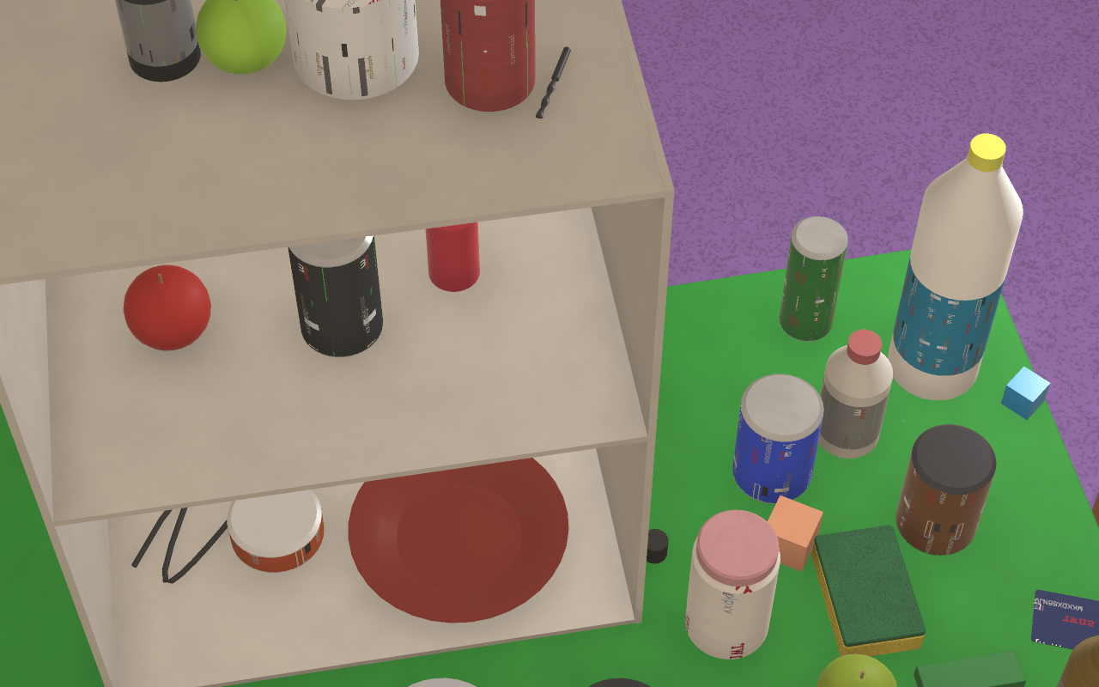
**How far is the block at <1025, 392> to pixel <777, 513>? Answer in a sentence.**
I'd say 0.28 meters.

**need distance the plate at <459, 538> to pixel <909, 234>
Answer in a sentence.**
They're about 1.43 meters apart.

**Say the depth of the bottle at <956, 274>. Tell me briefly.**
Somewhere near 1.81 meters.

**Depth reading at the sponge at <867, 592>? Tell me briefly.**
Looks like 1.80 meters.

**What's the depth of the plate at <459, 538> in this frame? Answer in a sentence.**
Its depth is about 1.86 meters.

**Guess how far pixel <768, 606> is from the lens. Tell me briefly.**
Estimated at 1.74 meters.

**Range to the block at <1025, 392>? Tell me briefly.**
Maybe 1.93 meters.

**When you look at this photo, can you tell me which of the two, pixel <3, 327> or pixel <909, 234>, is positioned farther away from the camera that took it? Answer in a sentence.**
Pixel <909, 234>, it's more distant.

